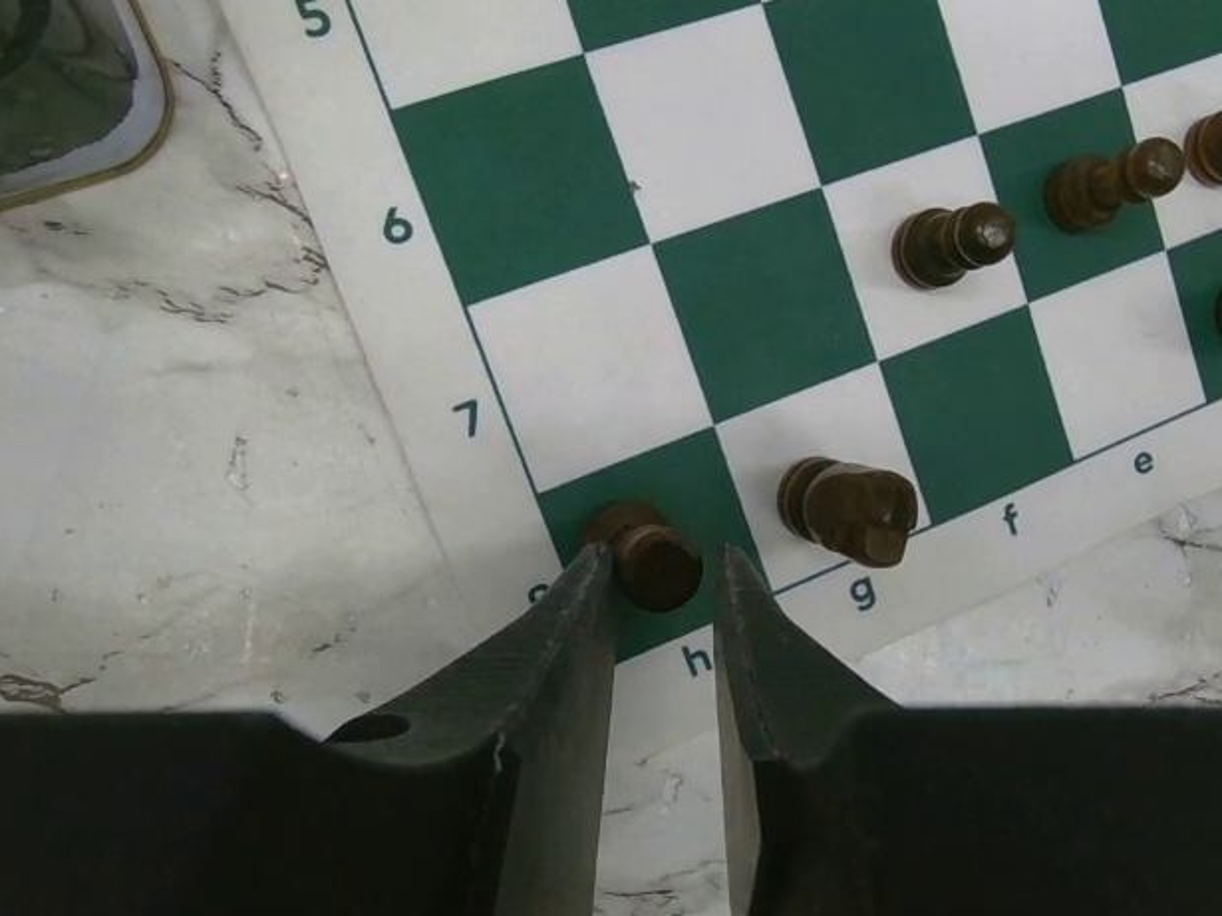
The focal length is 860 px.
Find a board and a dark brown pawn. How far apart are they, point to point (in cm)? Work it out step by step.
Board: at (618, 155), depth ≈ 16.3 cm
Dark brown pawn: at (1097, 185), depth ≈ 17.2 cm
Offset across the image ≈ 9.5 cm
Depth offset = 17.2 - 16.3 = 0.9 cm
Straight-line distance = √(offset across the image² + depth offset²) = √(9.5² + 0.9²) = 9.5 cm
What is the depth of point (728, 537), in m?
0.17
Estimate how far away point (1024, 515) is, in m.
0.19
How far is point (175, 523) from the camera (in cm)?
15.1
